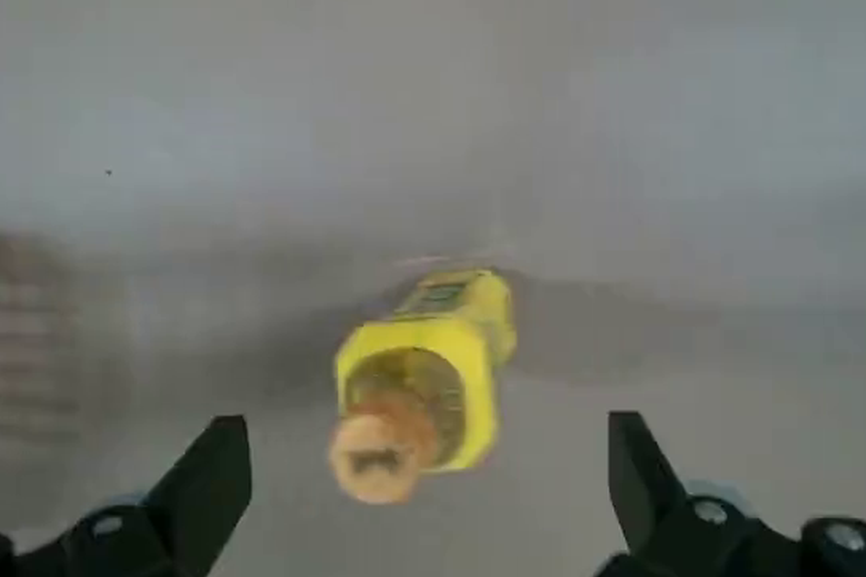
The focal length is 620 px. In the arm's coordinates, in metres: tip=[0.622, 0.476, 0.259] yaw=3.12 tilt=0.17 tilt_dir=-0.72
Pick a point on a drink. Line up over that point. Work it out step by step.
Drink: pixel (426, 375)
Going straight down, the gripper lands at: (472, 346)
Error right in the image ~ -0.014 m
Error up in the image ~ -0.007 m
Image right, in the arm's axes = (cos(yaw), sin(yaw)) = (cos(3.12), sin(3.12)) = (-1.000, 0.022)
Image up, in the arm's axes = (-sin(yaw), cos(yaw)) = (-0.022, -1.000)
Move = error right * image right + error up * image up = -0.014 * (-1.000, 0.022) + (-0.007) * (-0.022, -1.000) = (0.014, 0.007) m
Target = tip + move = (0.622, 0.476) + (0.014, 0.007) = (0.636, 0.483) m
Distance to move = sqrt(0.014**2 + 0.007**2) = 0.016 m
Lined up to begin with (within 0.02 m)? 0.016 < 0.02, so yes
